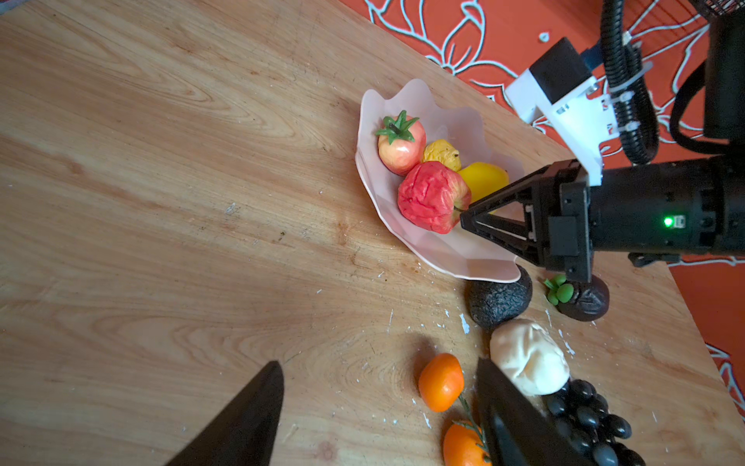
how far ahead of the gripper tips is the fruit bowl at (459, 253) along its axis around 19.4 cm
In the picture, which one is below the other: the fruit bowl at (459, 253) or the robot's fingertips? the robot's fingertips
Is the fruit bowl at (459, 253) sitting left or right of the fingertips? right
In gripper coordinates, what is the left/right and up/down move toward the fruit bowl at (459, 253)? right: 9.6 cm / down: 7.6 cm
